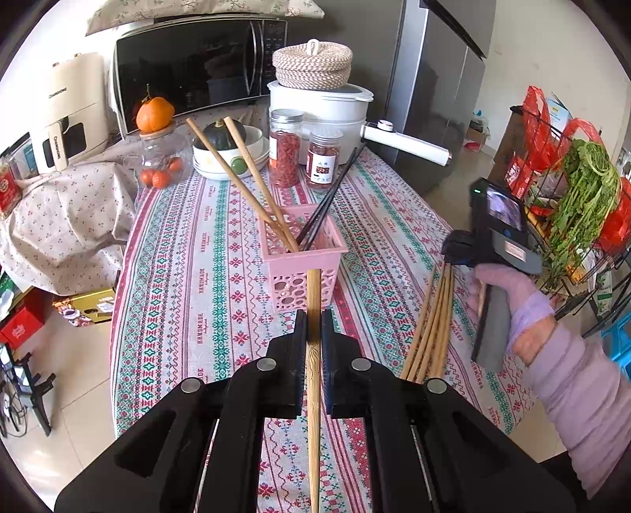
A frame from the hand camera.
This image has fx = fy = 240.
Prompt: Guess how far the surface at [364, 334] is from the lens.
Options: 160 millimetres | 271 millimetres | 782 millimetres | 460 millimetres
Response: 271 millimetres

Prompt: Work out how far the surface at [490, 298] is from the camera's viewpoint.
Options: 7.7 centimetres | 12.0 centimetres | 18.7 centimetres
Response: 18.7 centimetres

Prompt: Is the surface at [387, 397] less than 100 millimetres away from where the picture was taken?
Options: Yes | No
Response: Yes

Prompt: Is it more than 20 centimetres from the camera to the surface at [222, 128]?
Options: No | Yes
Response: Yes

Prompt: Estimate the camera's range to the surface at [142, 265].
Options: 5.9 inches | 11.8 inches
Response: 11.8 inches

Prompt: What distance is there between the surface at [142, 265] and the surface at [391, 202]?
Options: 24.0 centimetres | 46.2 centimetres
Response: 46.2 centimetres

